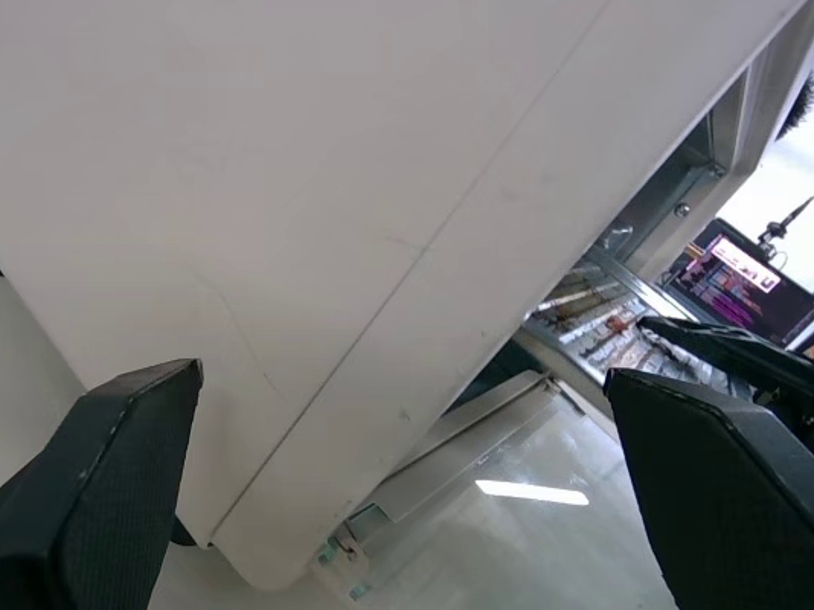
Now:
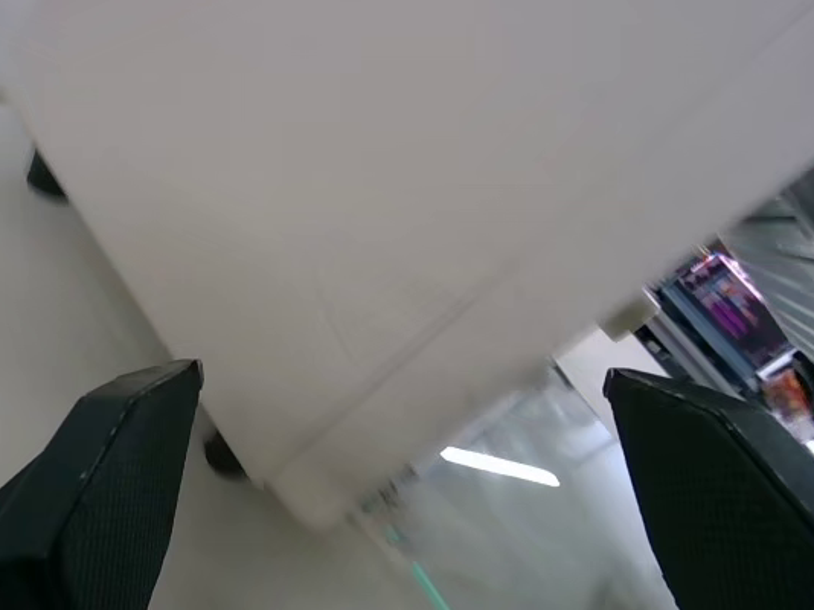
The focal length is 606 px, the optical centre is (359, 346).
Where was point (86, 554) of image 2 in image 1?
on the gripper
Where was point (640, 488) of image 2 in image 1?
on the gripper
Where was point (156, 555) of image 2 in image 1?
on the gripper
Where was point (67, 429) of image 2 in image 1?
on the gripper
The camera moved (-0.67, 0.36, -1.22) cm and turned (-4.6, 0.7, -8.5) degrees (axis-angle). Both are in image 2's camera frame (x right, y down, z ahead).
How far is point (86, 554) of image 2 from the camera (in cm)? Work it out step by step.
In image 1: it moves with the camera, so can't triangulate
Depth: about 6.1 cm
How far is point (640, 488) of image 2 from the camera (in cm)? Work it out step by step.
In image 1: it moves with the camera, so can't triangulate
Depth: about 9.1 cm
